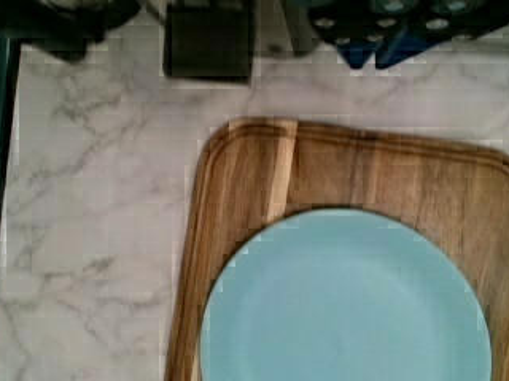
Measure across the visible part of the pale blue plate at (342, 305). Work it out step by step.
True span ≈ 22.7 cm
Opposite edges: (212, 295), (474, 295)
Span in pixels = 474 - 212 = 262 px
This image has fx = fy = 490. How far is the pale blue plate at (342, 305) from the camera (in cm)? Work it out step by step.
Distance = focal length × true span / span in pixels = 490 × 22.7 / 262 = 42.5 cm
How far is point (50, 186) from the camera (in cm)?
50.5
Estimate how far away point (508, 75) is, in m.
0.44
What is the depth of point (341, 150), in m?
0.45
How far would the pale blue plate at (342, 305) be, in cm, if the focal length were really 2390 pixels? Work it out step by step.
Distance = focal length × true span / span in pixels = 2390 × 22.7 / 262 = 207.1 cm
